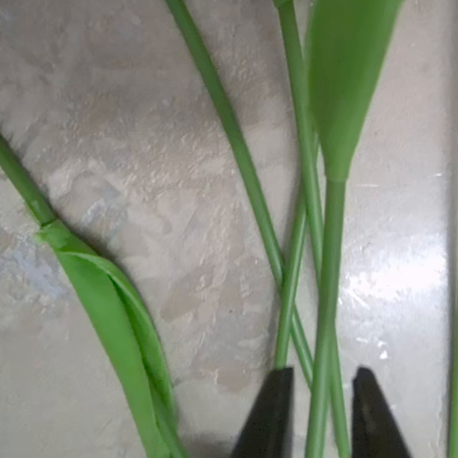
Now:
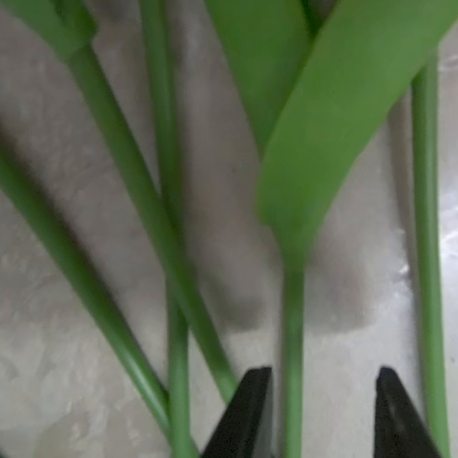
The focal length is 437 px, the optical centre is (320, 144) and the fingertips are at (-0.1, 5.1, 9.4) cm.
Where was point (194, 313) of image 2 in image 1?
[311, 189]
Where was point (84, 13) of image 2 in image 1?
out of view
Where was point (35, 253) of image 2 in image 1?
[205, 135]
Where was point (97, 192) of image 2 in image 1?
[256, 94]
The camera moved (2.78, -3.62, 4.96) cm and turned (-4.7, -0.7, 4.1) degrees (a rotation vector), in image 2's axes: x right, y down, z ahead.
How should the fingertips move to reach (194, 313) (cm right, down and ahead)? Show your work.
In image 1: (311, 189)
Lens distortion: small
Without the rotation = (311, 189) rotated by (4.7, 0.7, -4.1) degrees = (318, 153)
Parallax in y = 153 - 313 = -160 px
Pixels from centre = 153 - 144 = 9 px
Depth = (focal length * move down - pixels from centre * move ahead) / parallax = (437 * (-3.62) - 9 * 4.96) / (-160) = (-1581.94 - 44.64) / (-160) = -1626.58 / (-160) = 10.2 cm
Right of the camera ~ -2.9 cm
Down from the camera ~ 3.7 cm
From the fingertips = (right, down, depth) - fingertips = (-2.9, 3.7, 10.2) - (-0.1, 5.1, 9.4) = (-2.8, -1.4, 0.8) cm
Between the fingers? maybe
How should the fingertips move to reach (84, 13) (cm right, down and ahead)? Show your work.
In image 1: out of view, so can't triangulate
Estimated depth ~ 7.4 cm
Right of the camera = (x - centre x) * depth / focal length = (84 - 320) * 7.4 / 437 = -4.0 cm
Down from the camera = (y - centre y) * depth / focal length = (13 - 144) * 7.4 / 437 = -2.2 cm
From the fingertips = (right, down, depth) - fingertips = (-4.0, -2.2, 7.4) - (-0.1, 5.1, 9.4) = (-3.9, -7.3, -2.0) cm
Between the fingers? no
